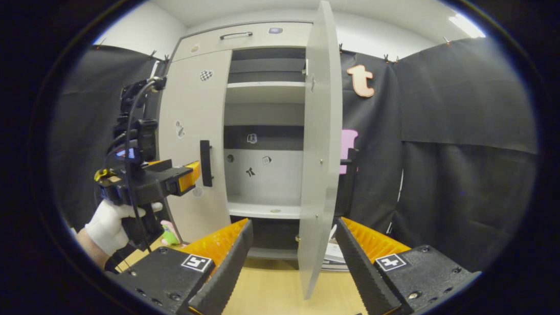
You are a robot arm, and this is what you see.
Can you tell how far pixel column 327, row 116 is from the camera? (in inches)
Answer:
8.0 inches
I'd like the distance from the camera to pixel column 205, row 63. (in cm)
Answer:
41.1 centimeters
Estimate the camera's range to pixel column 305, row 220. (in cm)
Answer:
39.4 centimeters
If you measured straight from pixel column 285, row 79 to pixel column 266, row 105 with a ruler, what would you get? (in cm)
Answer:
17.3 centimeters
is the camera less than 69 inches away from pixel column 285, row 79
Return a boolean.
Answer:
True
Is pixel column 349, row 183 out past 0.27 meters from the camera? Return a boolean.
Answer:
False
